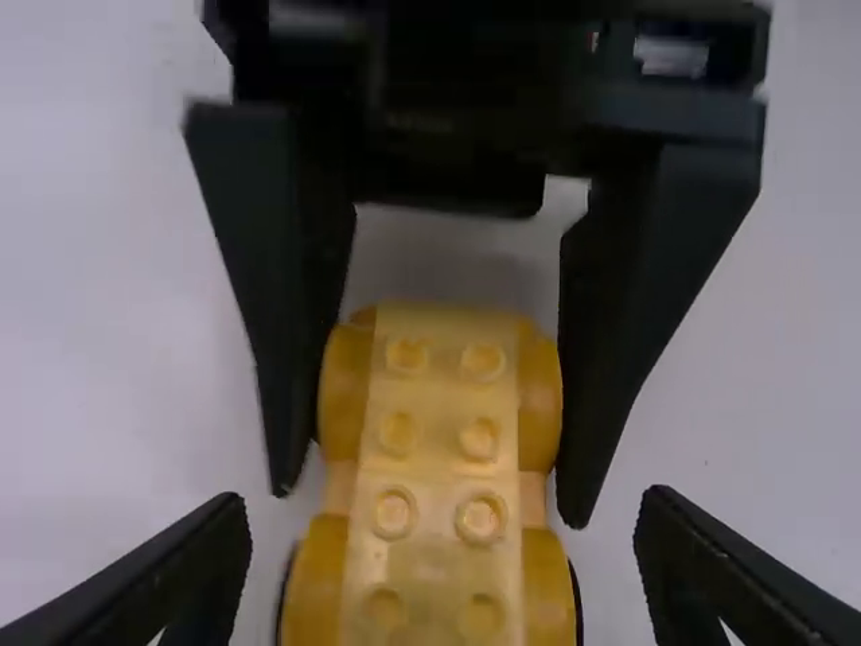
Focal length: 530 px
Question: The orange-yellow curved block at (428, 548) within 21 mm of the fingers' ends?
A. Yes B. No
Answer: A

